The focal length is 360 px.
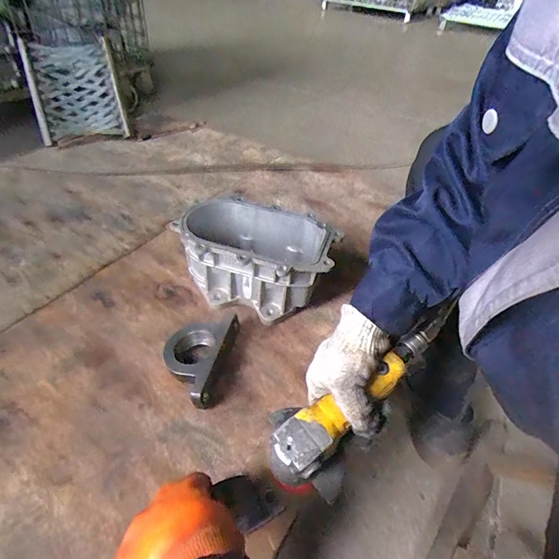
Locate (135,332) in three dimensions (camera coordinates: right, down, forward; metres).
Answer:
(-0.234, 0.087, 0.587)

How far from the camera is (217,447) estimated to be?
466mm

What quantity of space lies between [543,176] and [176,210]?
74.3 centimetres

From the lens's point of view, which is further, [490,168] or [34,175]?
[34,175]

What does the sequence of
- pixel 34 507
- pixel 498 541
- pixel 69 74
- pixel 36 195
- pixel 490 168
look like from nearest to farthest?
pixel 490 168 → pixel 34 507 → pixel 498 541 → pixel 36 195 → pixel 69 74

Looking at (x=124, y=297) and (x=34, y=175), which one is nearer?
(x=124, y=297)

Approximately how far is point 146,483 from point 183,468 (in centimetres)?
4.3

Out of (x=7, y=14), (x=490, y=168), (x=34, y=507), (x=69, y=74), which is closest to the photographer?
(x=490, y=168)

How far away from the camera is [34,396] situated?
0.499 m

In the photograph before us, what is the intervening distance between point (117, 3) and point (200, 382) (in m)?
1.254

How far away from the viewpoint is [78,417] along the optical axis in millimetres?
479

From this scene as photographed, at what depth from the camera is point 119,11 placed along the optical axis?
118.6 centimetres

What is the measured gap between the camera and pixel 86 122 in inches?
43.50

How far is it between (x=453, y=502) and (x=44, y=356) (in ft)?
2.105

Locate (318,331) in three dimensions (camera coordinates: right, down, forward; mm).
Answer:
(66, 89, 613)

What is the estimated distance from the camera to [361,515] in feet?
1.714

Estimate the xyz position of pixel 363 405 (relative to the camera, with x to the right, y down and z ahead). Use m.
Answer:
(0.081, 0.121, 0.348)

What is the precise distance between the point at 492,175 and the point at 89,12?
1.599 m

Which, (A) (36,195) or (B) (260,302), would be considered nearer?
(B) (260,302)

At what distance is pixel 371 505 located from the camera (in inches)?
20.92

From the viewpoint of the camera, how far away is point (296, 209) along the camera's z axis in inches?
35.60

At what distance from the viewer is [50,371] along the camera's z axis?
20.86 inches

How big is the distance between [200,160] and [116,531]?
2.934 feet
